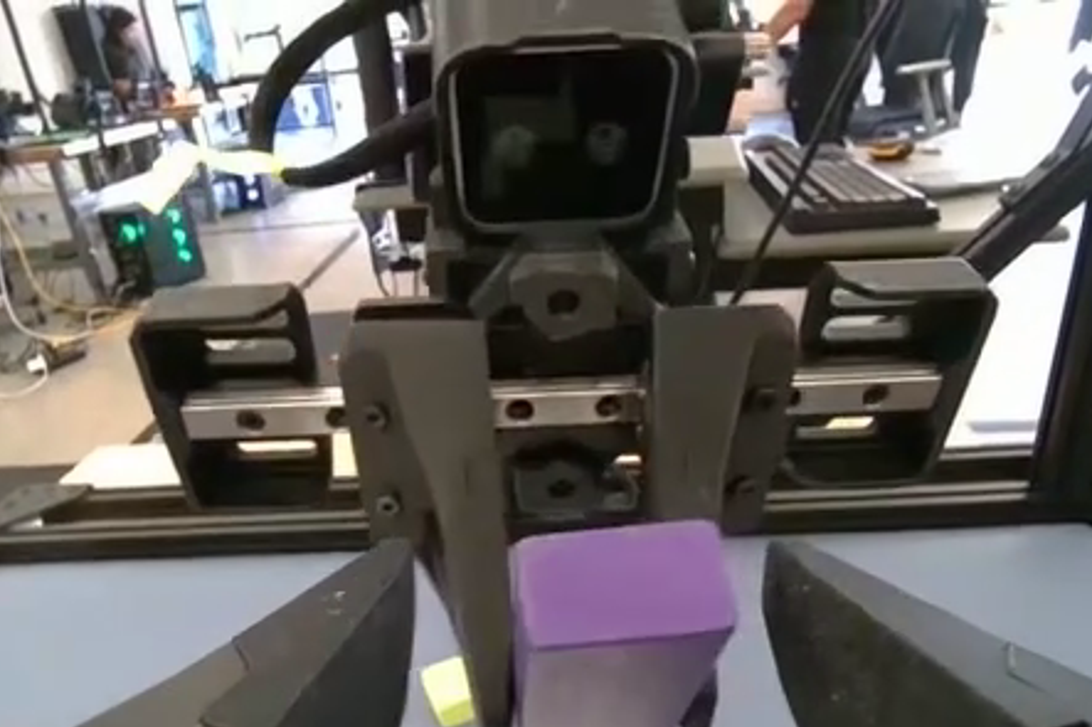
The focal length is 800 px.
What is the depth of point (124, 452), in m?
0.686
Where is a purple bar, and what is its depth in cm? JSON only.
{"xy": [624, 607], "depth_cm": 9.2}
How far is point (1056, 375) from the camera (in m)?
0.463
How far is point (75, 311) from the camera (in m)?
3.935
